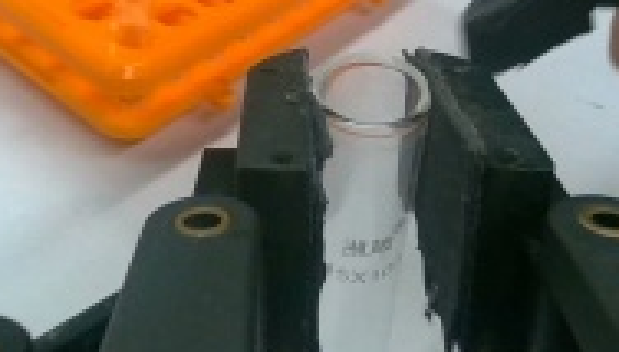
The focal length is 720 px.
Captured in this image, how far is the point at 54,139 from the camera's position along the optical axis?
0.936 feet

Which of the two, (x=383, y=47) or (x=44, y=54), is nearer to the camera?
(x=44, y=54)

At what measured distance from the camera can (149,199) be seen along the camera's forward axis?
0.276 m

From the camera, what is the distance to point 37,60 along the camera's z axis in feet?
0.934

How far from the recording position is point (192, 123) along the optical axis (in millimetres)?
309

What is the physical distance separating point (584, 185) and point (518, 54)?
0.544 ft

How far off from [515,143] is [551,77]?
33.5 centimetres

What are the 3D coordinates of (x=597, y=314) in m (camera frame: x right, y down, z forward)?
(0.025, 0.012, 0.064)

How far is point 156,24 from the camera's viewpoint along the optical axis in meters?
0.271

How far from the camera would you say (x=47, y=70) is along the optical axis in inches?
11.11

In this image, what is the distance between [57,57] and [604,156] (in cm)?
26.0

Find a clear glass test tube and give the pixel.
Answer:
(367, 202)

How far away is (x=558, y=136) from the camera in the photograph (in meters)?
0.359

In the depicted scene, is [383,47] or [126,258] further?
[383,47]

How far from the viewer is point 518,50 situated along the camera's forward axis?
0.190 metres

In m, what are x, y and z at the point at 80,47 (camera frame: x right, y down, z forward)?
(-0.084, -0.047, 0.256)

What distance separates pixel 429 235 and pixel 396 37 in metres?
0.307

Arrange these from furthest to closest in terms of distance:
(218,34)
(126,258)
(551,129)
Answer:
(551,129) > (218,34) > (126,258)
